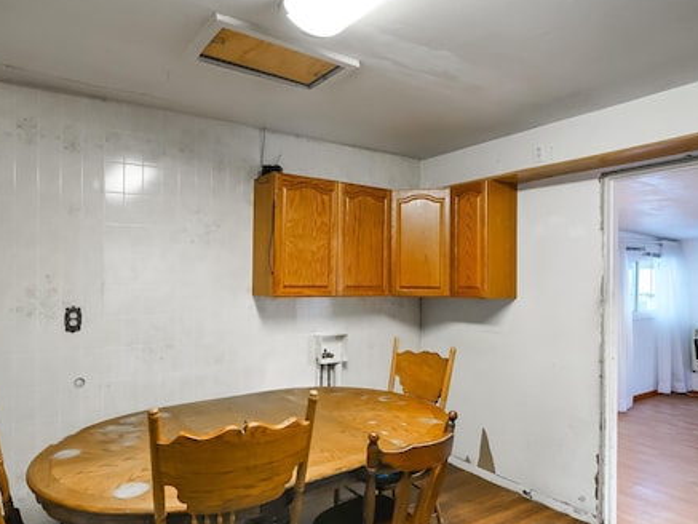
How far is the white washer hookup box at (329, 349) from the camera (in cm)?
347.4
